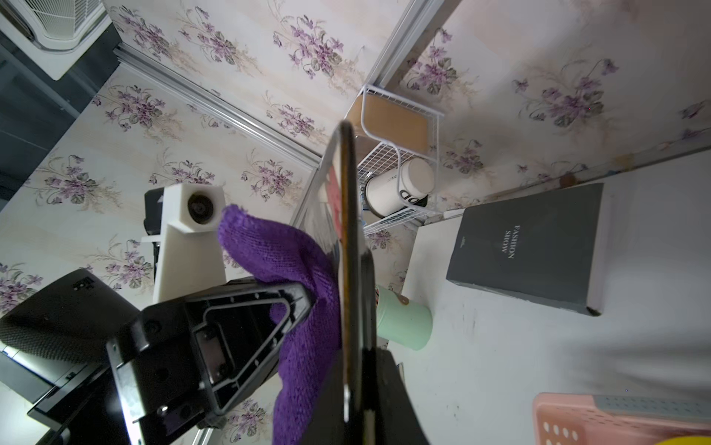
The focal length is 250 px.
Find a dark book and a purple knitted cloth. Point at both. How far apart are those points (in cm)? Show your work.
Dark book: at (529, 244), depth ≈ 42.7 cm
Purple knitted cloth: at (270, 247), depth ≈ 11.3 cm
Offset across the image ≈ 33.5 cm
Depth offset = 42.7 - 11.3 = 31.4 cm
Straight-line distance = √(offset across the image² + depth offset²) = √(33.5² + 31.4²) = 45.9 cm
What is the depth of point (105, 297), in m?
0.178
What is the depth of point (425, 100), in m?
0.476
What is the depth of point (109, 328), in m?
0.170
